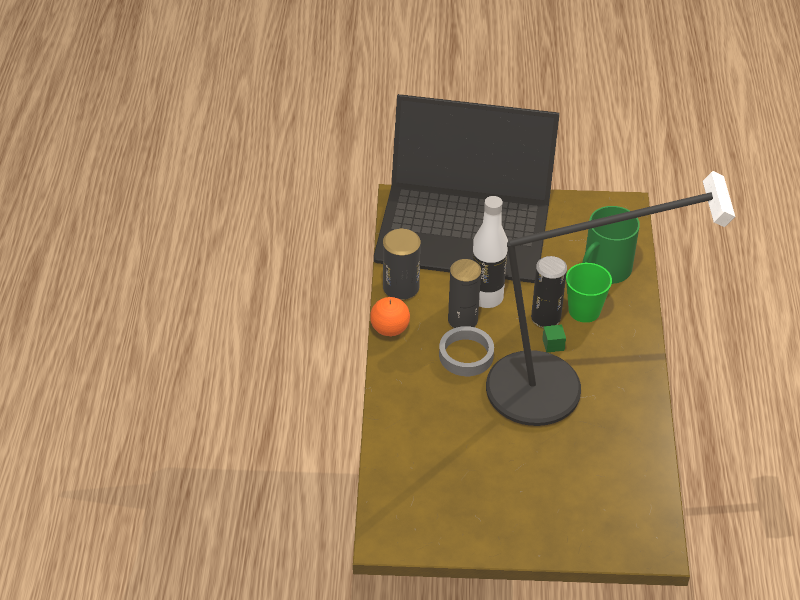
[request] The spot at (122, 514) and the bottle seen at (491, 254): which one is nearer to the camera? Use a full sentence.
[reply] The spot at (122, 514) and the bottle seen at (491, 254) differ in depth, and the closer of them is the bottle seen at (491, 254).
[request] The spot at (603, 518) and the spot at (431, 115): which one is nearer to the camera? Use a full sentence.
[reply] The spot at (603, 518) and the spot at (431, 115) differ in depth, and the closer of them is the spot at (603, 518).
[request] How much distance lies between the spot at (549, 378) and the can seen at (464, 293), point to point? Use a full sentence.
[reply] The spot at (549, 378) and the can seen at (464, 293) are 0.7 feet apart.
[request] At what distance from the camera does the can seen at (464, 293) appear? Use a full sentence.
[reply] Looking through the camera, the can seen at (464, 293) is about 8.8 feet away.
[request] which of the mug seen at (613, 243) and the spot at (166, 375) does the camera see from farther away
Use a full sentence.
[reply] Of the mug seen at (613, 243) and the spot at (166, 375), the one sitting further away is the spot at (166, 375).
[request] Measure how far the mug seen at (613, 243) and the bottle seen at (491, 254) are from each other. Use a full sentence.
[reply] The direct distance between the mug seen at (613, 243) and the bottle seen at (491, 254) works out to 0.8 feet.
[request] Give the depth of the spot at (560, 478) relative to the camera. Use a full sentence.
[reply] The camera sees the spot at (560, 478) at a depth of 8.3 feet.
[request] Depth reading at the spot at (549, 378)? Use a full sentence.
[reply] Seen from the camera, the spot at (549, 378) lies at a depth of 8.7 feet.
